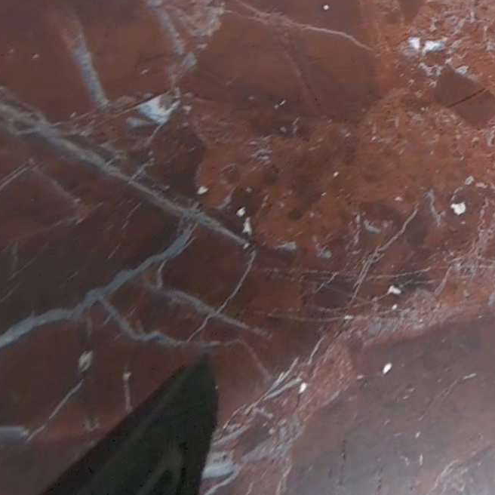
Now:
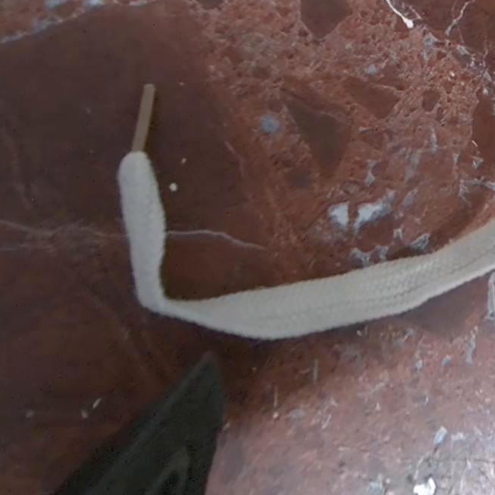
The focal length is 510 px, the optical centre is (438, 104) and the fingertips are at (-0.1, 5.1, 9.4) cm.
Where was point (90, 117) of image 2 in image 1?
out of view
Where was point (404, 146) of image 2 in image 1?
[454, 15]
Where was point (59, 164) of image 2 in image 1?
out of view
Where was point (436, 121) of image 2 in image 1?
[474, 6]
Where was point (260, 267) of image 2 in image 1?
[369, 59]
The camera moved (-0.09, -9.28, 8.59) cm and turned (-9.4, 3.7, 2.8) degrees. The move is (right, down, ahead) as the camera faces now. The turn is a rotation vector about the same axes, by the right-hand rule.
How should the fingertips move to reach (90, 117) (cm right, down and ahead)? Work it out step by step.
Match in image 1: out of view, so can't triangulate
Depth by eye ≈ 12.2 cm
Right of the camera = (x - centre x) * depth / focal length = (90 - 438) * 12.2 / 510 = -8.3 cm
Down from the camera = (y - centre y) * depth / focal length = (117 - 104) * 12.2 / 510 = 0.3 cm
From the fingertips = (right, down, depth) - fingertips = (-8.3, 0.3, 12.2) - (-0.1, 5.1, 9.4) = (-8.2, -4.8, 2.8) cm
Between the fingers? no
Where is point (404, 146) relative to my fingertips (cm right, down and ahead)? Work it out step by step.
Match in image 1: (454, 15)
Lens distortion: small
Without the rotation = (454, 15) rotated by (9.4, -3.7, -2.8) degrees = (414, -75)
Parallax in y = -75 - 146 = -221 px
Pixels from centre = -75 - 104 = -179 px
Depth = (focal length * move down - pixels from centre * move ahead) / parallax = (510 * (-9.28) - (-179) * 8.59) / (-221) = (-4732.8 - (-1537.61)) / (-221) = -3195.19 / (-221) = 14.5 cm
Right of the camera = (x - centre x) * depth / focal length = (404 - 438) * 14.5 / 510 = -1.0 cm
Down from the camera = (y - centre y) * depth / focal length = (146 - 104) * 14.5 / 510 = 1.2 cm
From the fingertips = (right, down, depth) - fingertips = (-1.0, 1.2, 14.5) - (-0.1, 5.1, 9.4) = (-0.9, -3.9, 5.1) cm
Between the fingers? no
